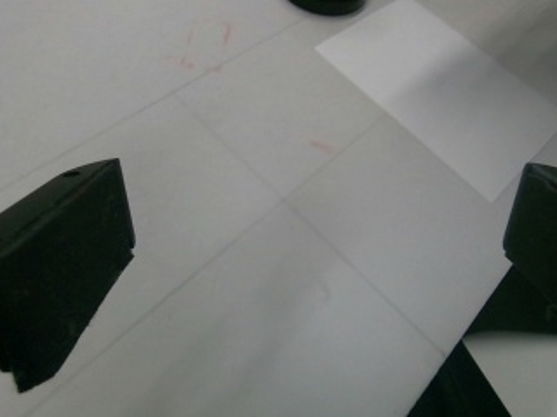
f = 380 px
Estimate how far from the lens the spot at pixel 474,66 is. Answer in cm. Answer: 25.8cm.
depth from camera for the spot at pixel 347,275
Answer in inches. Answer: 7.1in.
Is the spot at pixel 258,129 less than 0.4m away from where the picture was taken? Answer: Yep.
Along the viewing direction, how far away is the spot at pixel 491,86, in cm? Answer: 25.2cm.
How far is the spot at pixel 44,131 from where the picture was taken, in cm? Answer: 19.6cm.
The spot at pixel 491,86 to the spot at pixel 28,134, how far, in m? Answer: 0.283m.
